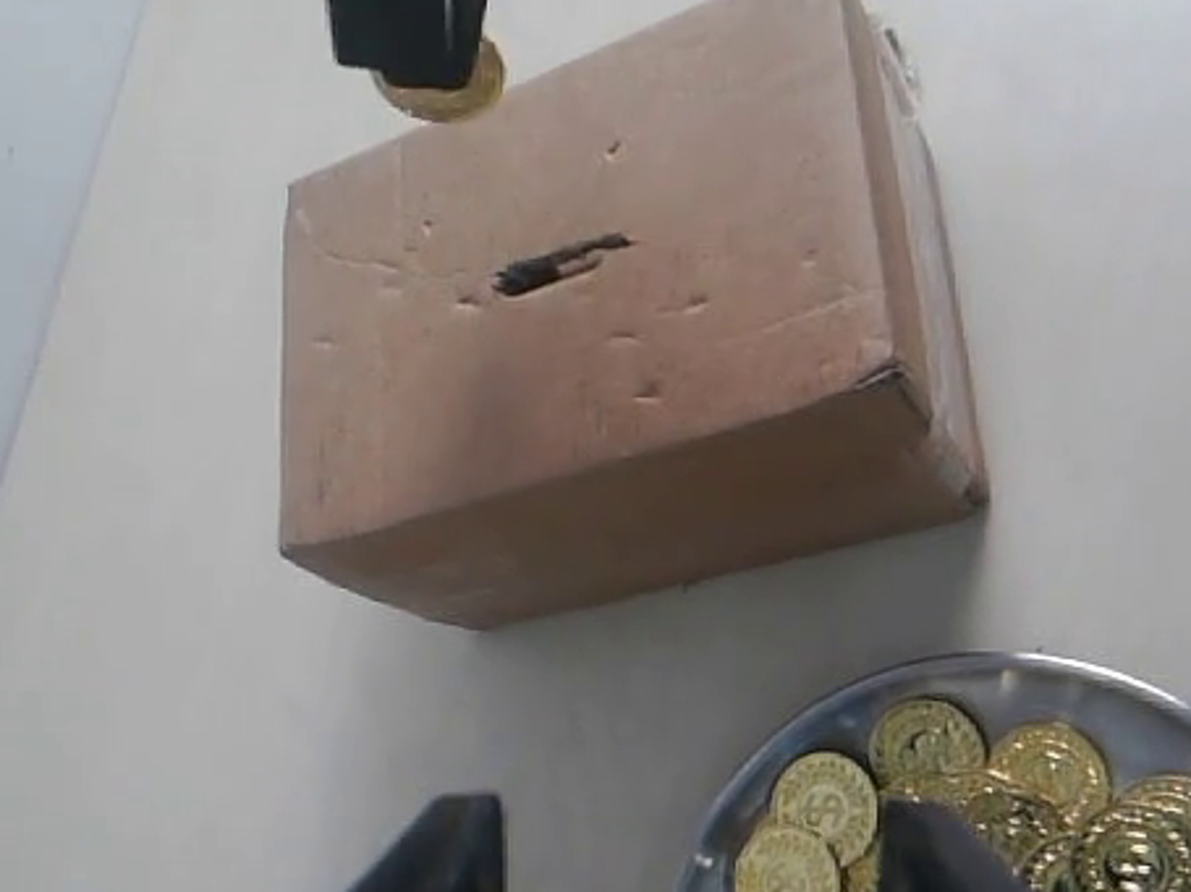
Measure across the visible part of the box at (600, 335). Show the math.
Physical size ≈ 16.4 cm
Edge pixels: (539, 78), (661, 587)
Size in the image = √((661 − 539)² + (587 − 78)²) = 523 px
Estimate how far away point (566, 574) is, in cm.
41.7
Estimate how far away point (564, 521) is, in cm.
37.5
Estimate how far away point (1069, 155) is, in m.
0.42
